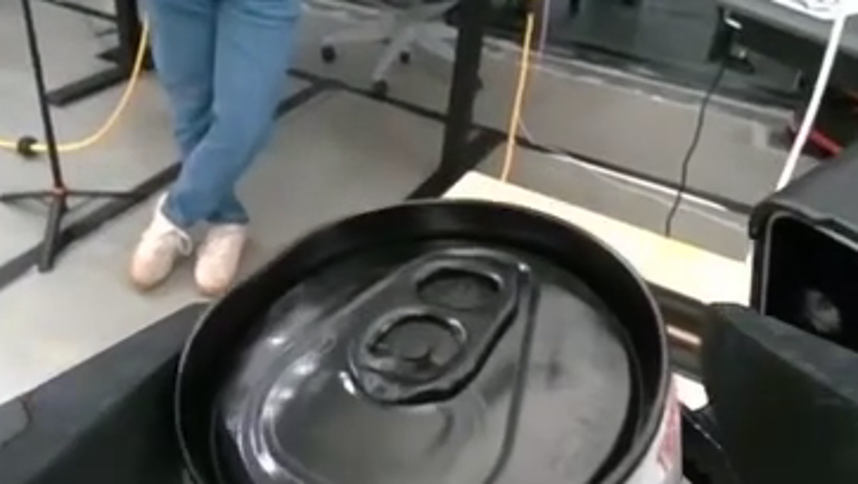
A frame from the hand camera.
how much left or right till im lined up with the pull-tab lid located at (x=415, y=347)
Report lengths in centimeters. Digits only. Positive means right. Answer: -0.6
